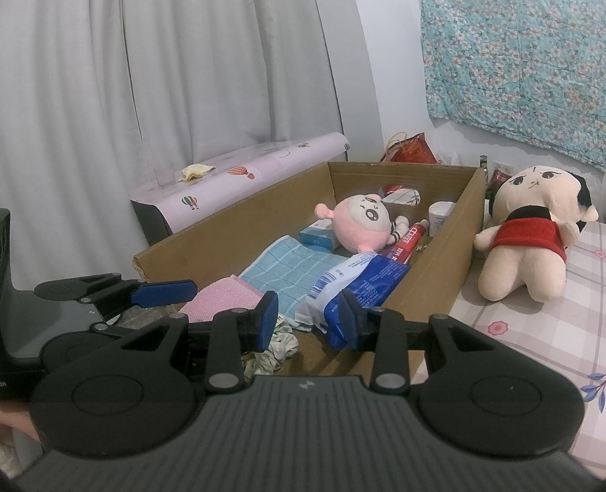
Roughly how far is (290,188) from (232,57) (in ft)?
3.60

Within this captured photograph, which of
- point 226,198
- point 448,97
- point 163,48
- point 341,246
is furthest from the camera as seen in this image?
point 448,97

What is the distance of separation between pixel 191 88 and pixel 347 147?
2.496 ft

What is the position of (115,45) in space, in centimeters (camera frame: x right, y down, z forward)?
(-79.4, -78.0, 77.5)

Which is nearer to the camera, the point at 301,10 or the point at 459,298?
the point at 459,298

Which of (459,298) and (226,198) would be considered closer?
(459,298)

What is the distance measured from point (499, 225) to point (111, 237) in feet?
3.92

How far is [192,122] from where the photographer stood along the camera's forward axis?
1167 millimetres

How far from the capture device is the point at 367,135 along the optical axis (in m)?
1.34

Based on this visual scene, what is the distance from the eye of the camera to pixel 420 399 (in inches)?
1.90

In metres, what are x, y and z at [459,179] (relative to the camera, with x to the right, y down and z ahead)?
(0.211, -0.075, 0.349)

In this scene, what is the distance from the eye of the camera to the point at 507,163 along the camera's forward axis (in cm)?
126.9

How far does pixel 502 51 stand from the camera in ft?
3.18

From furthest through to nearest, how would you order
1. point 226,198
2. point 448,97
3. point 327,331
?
1. point 448,97
2. point 226,198
3. point 327,331

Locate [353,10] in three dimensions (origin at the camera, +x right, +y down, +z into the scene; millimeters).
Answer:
(220, -1062, 1036)

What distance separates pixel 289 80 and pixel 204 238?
3.887 ft

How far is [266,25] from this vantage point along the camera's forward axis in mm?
1109

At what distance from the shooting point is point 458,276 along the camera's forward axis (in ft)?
0.81

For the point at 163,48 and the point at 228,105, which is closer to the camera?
the point at 163,48

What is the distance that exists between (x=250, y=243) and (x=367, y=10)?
132.0 centimetres

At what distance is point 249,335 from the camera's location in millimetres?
85

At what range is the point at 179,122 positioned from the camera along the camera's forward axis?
3.731ft

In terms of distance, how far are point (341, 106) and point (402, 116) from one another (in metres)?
0.32
